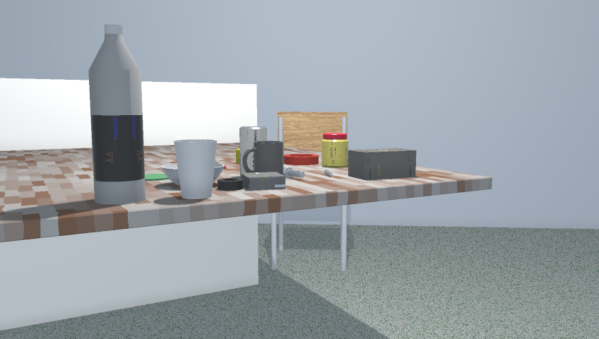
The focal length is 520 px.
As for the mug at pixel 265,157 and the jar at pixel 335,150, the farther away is the jar.
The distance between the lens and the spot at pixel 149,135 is 2.24 m.
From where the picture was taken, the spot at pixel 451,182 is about 1.19 m away.
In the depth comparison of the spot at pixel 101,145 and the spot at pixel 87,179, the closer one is the spot at pixel 101,145.
